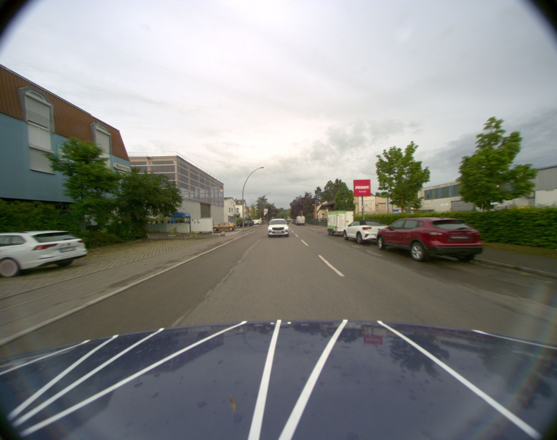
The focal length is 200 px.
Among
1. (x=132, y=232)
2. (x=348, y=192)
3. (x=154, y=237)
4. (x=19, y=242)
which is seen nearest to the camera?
(x=19, y=242)

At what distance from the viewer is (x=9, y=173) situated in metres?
11.4

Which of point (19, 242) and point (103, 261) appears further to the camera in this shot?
point (103, 261)

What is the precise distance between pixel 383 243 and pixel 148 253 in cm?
1240

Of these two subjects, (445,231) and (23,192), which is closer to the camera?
(445,231)

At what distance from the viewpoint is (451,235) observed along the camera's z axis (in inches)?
246

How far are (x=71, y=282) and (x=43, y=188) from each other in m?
12.9

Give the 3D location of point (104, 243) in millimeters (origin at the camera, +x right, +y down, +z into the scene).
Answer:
(-12476, 1554, 13945)

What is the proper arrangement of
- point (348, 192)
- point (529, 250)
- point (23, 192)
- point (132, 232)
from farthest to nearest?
point (348, 192)
point (132, 232)
point (23, 192)
point (529, 250)

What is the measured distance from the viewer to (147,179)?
17.3 m

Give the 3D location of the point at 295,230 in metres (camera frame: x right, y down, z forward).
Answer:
(2.25, 1.18, 27.45)

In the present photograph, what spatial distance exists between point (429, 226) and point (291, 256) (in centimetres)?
520

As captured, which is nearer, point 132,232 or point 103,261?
point 103,261

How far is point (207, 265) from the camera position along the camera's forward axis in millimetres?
7766

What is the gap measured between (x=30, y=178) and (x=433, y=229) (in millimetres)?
21957

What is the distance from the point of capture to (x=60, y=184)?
555 inches

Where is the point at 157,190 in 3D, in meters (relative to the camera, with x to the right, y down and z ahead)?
(-10.59, -2.71, 16.92)

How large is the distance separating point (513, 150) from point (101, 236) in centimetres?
2362

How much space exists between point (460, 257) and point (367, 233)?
17.4ft

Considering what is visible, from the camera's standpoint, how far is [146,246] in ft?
46.8

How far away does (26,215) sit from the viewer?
9912mm

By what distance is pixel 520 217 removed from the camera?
7847 mm

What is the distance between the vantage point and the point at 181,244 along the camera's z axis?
14821 mm
